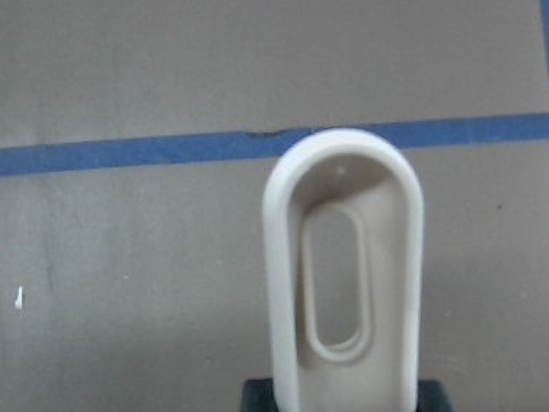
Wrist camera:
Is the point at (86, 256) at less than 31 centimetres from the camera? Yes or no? Yes
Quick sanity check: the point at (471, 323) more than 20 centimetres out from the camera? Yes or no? Yes
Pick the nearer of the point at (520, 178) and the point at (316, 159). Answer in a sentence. It's the point at (316, 159).
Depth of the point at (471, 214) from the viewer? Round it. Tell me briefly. 24 centimetres from the camera.
